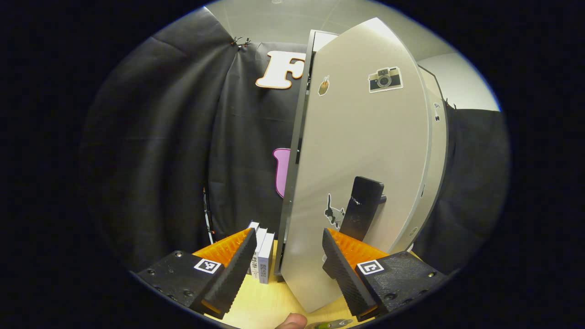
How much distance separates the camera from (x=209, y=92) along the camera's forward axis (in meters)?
0.51

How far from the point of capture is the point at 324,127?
225 mm

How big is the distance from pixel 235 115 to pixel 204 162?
30.0cm

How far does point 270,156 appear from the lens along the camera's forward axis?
26.95 inches

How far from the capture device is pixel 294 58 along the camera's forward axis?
22.97 inches

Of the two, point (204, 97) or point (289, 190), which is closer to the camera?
point (289, 190)

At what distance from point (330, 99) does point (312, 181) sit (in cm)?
16.1

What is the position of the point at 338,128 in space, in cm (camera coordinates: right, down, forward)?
(6.6, -6.1, 19.4)

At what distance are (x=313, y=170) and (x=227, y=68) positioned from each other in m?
0.79

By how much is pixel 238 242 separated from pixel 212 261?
0.138ft

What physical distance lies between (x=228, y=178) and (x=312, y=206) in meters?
0.56

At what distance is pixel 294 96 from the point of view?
0.63 metres

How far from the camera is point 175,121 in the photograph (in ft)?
1.21

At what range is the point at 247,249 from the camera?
0.340ft

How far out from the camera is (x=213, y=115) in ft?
1.90

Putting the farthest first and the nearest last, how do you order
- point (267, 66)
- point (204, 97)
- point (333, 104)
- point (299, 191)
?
point (267, 66) > point (204, 97) > point (299, 191) > point (333, 104)

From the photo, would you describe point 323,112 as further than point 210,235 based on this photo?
No

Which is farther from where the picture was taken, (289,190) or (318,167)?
(289,190)

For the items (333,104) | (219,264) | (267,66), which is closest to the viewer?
(219,264)

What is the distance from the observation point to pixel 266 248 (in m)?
0.40

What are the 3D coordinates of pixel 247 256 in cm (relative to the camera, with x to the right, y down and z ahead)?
(-3.8, 8.6, 9.8)

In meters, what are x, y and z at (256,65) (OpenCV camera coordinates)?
(-0.197, -0.632, 0.598)

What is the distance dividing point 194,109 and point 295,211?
0.57 meters
